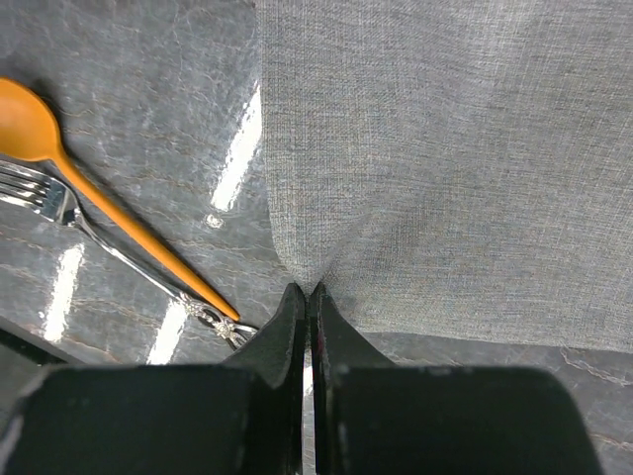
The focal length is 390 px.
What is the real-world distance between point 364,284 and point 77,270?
0.593 feet

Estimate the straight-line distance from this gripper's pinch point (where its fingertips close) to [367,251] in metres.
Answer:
0.03

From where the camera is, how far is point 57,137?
20.1cm

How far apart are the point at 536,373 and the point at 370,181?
113 millimetres

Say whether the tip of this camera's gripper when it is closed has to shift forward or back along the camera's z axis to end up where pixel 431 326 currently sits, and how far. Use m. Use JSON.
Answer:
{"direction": "forward", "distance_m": 0.038}

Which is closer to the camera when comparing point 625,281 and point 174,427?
point 174,427

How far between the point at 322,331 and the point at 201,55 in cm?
14.4

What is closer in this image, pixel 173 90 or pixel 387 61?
pixel 387 61

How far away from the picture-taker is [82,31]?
18.4 centimetres

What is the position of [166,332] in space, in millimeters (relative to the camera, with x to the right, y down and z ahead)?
(-92, 59, 240)

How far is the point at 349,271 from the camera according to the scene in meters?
0.17

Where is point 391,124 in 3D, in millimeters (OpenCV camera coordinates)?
(28, -42, 143)

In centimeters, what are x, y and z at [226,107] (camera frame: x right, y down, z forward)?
(-4.2, -6.2, 18.3)

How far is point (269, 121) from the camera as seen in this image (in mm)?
129

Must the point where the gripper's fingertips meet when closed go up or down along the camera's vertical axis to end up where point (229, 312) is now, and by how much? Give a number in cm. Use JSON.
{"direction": "down", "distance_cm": 2.1}

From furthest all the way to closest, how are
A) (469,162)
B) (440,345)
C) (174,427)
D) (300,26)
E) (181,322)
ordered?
(181,322), (440,345), (469,162), (300,26), (174,427)

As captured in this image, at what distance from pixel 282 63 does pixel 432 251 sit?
0.10 metres

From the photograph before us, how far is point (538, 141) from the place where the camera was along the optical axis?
155 millimetres

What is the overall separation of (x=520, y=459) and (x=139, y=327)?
251 millimetres

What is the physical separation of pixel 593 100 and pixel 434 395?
162 mm

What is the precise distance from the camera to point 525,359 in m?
0.20

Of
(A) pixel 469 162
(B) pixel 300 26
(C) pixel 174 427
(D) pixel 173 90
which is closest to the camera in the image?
(C) pixel 174 427

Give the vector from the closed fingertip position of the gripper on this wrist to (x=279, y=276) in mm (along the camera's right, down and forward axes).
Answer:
(-17, 0, 61)

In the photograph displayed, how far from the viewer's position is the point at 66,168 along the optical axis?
7.98 inches

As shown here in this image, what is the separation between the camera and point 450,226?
0.17m

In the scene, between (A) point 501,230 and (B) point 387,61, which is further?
(A) point 501,230

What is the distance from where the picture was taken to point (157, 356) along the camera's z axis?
24.9 cm
